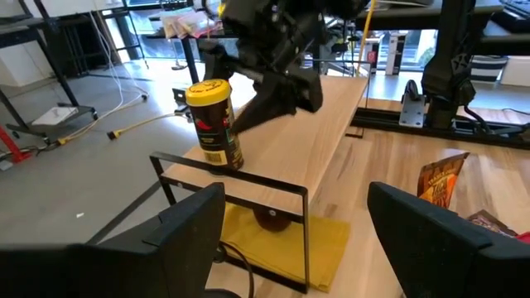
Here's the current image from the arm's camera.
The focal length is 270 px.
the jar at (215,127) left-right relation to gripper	left
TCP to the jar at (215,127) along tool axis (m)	0.18
